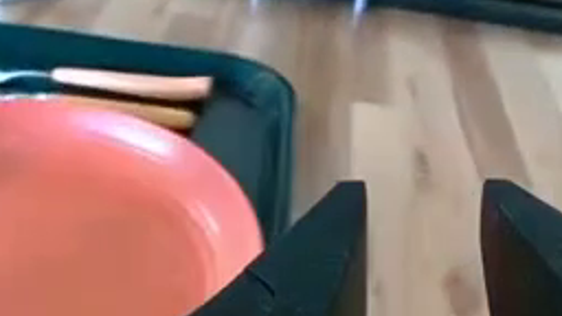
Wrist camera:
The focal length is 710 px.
- depth to the fork at pixel <110, 82>: 532 mm
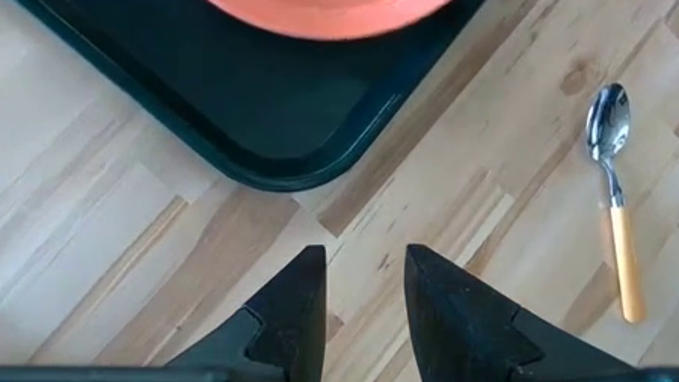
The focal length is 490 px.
- depth to the table at pixel <20, 195>: 285 mm
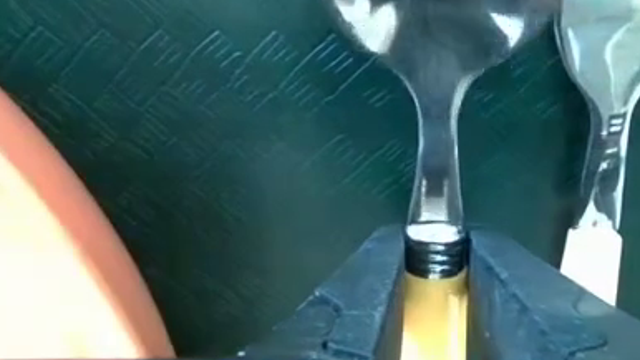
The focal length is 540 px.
- depth to the spot at <486, 355>: 89 mm
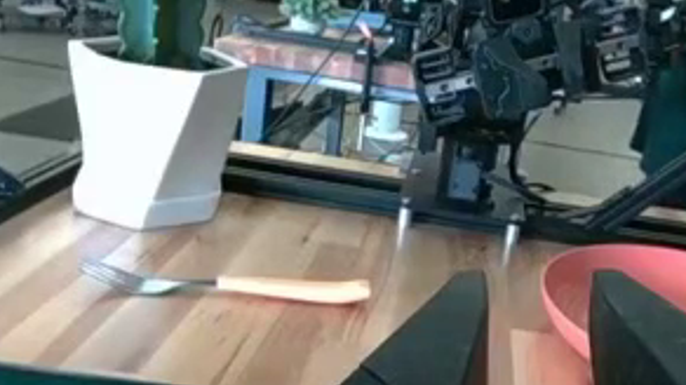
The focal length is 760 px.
- depth to the spot at <501, 348>: 521 mm
